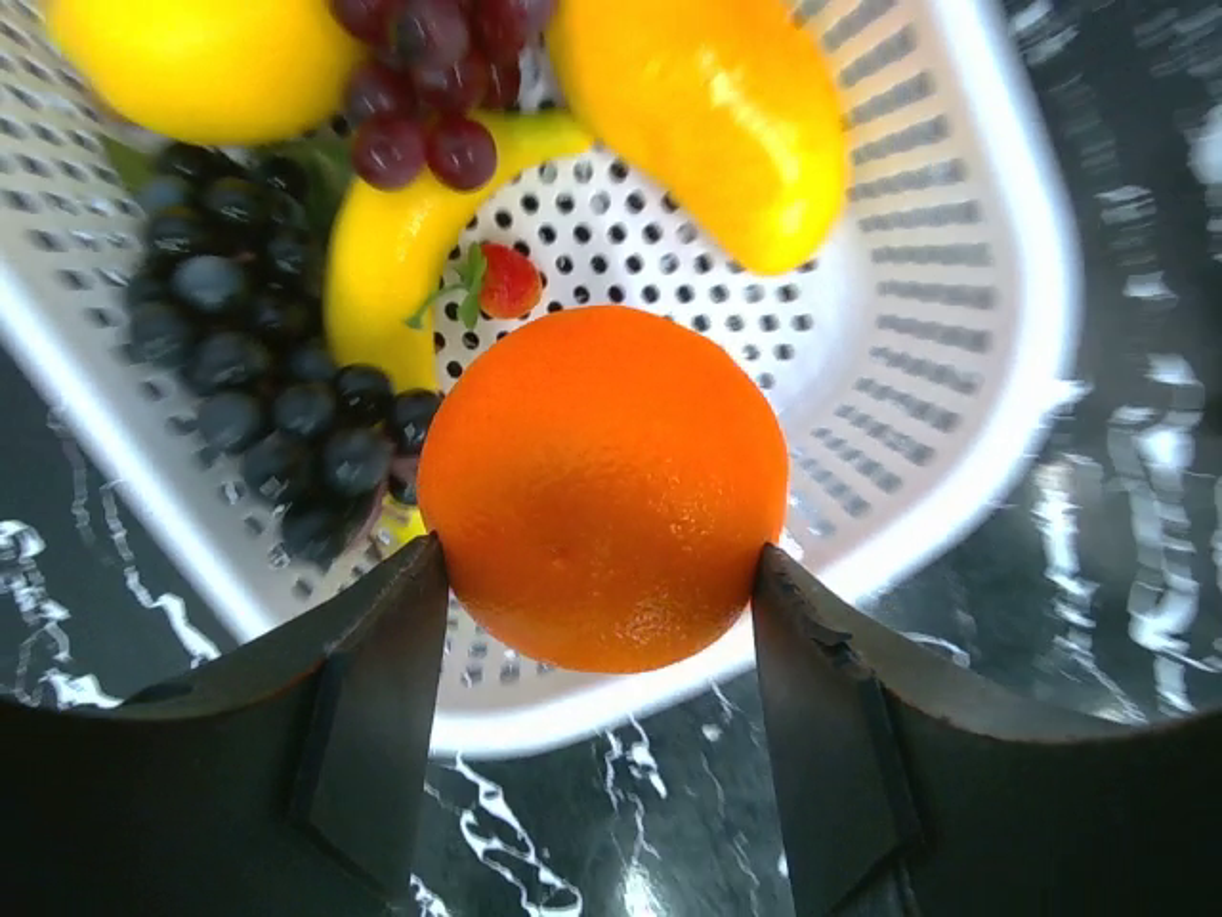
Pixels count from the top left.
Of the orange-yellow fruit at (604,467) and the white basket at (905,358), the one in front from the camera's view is the orange-yellow fruit.
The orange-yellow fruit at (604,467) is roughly 6.6 centimetres across.
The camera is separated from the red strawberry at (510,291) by 24.6 centimetres.
